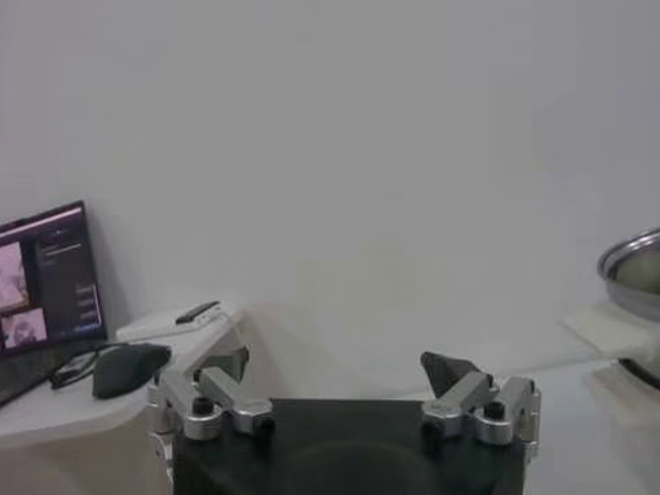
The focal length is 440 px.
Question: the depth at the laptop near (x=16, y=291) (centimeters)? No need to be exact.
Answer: 79 centimeters.

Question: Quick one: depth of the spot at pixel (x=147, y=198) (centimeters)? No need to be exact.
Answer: Roughly 75 centimeters from the viewpoint.

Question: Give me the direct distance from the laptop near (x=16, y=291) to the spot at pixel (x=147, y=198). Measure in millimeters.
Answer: Best guess: 309 millimeters.

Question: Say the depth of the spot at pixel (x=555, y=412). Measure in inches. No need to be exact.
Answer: Roughly 22 inches.

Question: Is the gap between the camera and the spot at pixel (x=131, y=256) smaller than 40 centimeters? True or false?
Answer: False

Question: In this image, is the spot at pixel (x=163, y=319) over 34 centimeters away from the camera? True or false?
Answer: True

